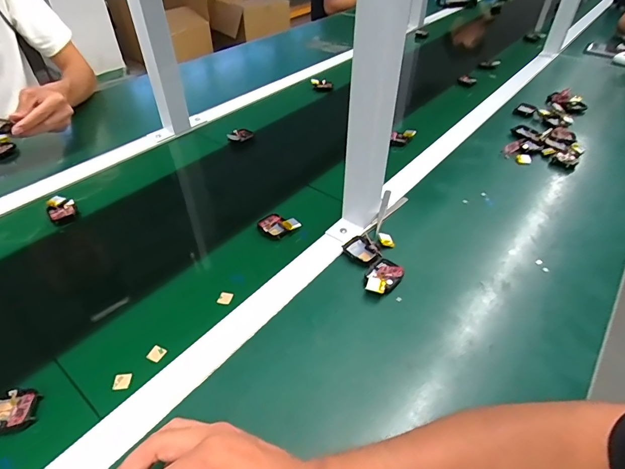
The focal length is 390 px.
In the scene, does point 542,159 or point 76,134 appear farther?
point 76,134

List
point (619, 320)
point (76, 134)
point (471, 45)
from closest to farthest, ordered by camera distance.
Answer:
point (76, 134)
point (619, 320)
point (471, 45)

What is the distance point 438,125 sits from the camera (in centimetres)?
102.0

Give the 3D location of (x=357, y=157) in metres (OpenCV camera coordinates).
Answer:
(0.057, -0.097, 0.486)

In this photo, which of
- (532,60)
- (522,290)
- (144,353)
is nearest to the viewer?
(144,353)

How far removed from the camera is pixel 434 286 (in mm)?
475

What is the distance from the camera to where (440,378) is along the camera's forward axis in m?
0.384

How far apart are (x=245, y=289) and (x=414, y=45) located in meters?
1.072

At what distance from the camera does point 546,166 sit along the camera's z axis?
0.657 metres

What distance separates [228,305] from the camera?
0.453m

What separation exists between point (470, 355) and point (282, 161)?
501 millimetres

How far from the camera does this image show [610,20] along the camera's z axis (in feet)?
4.413

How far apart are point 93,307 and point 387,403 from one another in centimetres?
86.5

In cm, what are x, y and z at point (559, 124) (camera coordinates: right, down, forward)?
(47.7, -21.2, 74.4)

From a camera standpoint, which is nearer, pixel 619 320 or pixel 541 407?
pixel 541 407

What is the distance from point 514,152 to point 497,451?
0.545 metres

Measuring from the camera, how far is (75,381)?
1.258 ft

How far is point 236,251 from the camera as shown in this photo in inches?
20.25

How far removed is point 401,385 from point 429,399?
0.096 feet

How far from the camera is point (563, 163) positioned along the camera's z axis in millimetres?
651

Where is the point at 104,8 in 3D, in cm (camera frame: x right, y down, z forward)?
(-109.5, -118.7, 202.7)

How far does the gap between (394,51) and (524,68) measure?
900 mm

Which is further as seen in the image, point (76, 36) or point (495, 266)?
point (76, 36)
